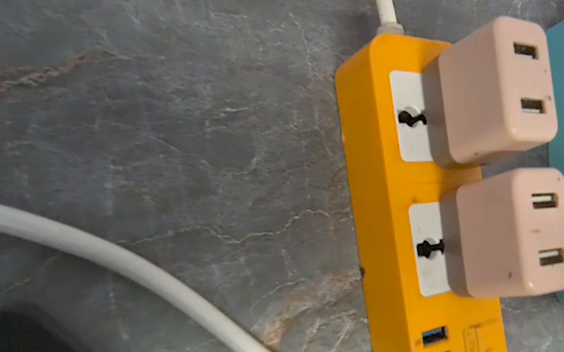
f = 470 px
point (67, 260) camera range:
169mm.
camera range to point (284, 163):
198mm.
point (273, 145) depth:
197mm.
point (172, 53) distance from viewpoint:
192mm.
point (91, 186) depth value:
176mm.
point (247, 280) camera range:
184mm.
